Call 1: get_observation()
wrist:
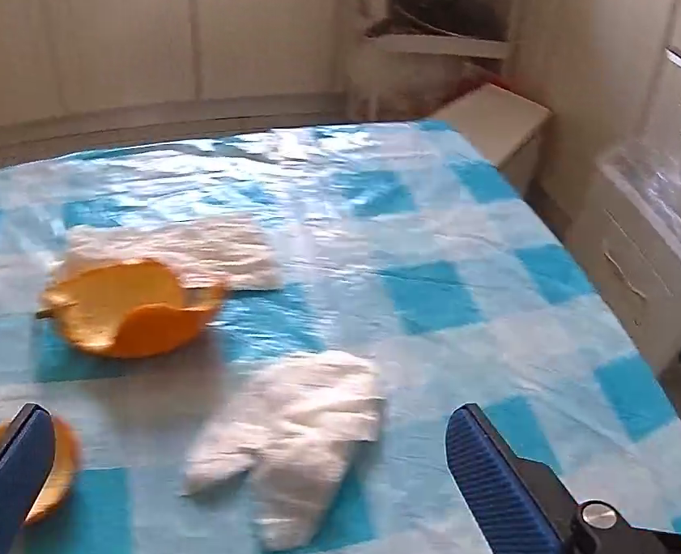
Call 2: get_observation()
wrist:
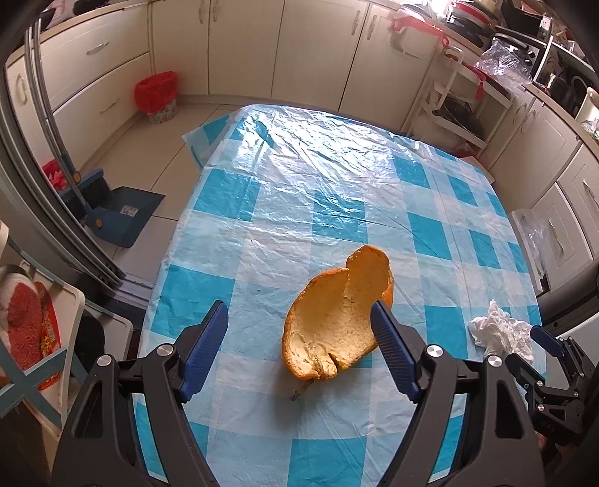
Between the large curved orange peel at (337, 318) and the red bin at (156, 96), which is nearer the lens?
the large curved orange peel
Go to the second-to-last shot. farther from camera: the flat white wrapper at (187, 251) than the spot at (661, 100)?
nope
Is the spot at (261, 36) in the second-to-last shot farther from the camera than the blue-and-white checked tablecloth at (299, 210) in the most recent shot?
yep
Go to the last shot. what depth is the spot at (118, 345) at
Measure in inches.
about 12.1 in
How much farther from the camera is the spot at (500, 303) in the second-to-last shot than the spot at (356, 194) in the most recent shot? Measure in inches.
3.2 in
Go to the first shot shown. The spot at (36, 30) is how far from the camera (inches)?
about 37.1 in
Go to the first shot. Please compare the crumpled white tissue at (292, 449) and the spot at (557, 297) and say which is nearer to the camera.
the crumpled white tissue at (292, 449)
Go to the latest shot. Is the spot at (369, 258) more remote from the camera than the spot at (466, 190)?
nope
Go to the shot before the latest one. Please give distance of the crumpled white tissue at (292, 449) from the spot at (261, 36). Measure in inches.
about 45.6 in
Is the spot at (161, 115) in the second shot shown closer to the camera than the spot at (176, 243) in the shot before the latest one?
nope
